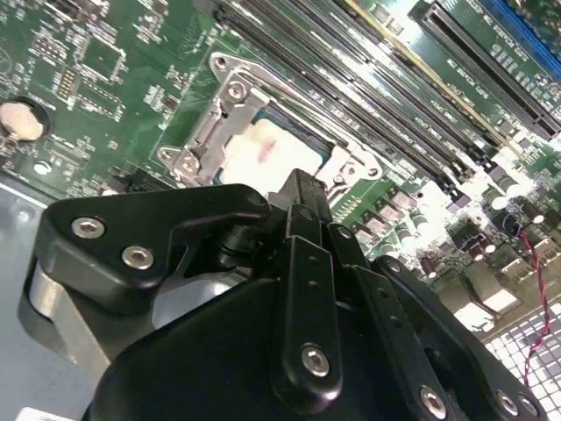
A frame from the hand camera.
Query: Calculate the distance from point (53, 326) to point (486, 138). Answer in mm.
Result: about 190 millimetres
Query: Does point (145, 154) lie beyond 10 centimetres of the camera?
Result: yes
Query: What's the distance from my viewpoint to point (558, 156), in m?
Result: about 0.18 metres
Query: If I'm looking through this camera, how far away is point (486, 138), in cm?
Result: about 17 centimetres
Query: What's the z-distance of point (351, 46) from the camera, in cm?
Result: about 15 centimetres
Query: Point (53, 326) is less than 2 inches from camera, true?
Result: no
